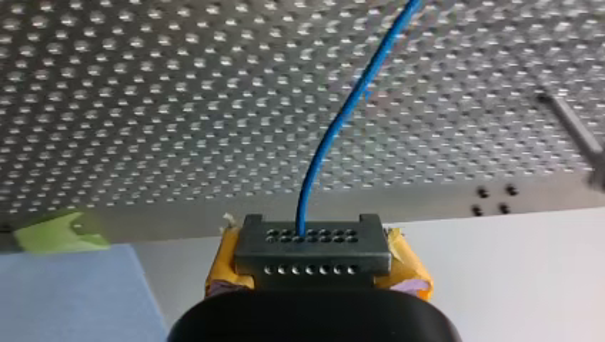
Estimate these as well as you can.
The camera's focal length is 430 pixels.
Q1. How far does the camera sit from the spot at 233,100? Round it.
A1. 0.35 meters.

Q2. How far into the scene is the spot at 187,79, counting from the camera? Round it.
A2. 0.33 meters.

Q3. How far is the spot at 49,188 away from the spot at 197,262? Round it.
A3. 0.20 meters.

